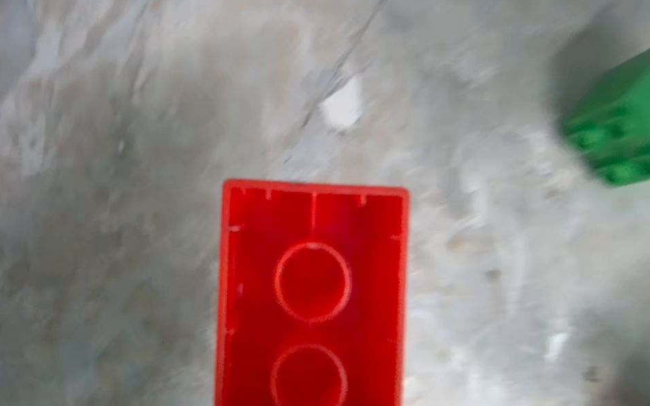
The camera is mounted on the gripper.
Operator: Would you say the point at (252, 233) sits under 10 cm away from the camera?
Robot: yes
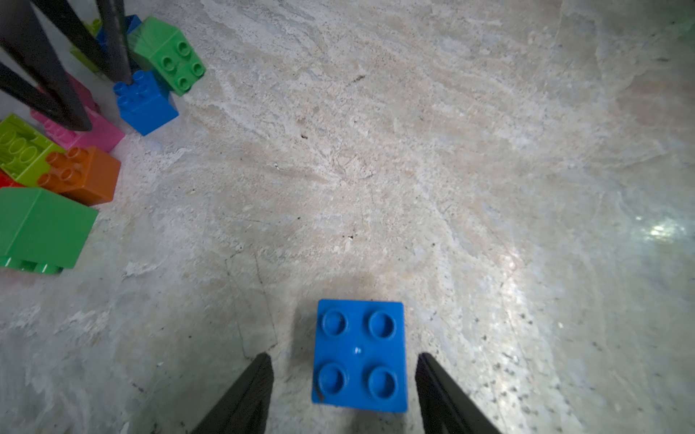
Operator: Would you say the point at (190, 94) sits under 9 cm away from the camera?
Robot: no
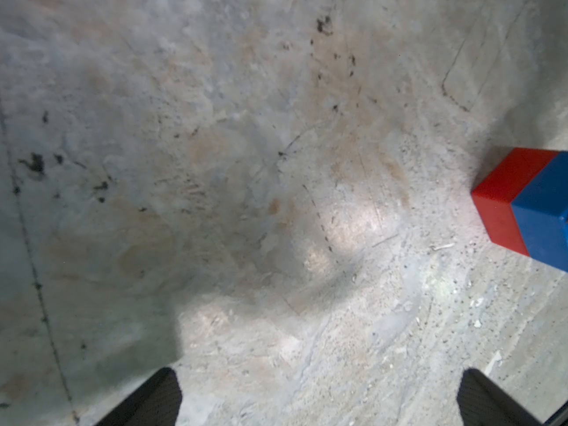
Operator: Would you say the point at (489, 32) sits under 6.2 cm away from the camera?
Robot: no
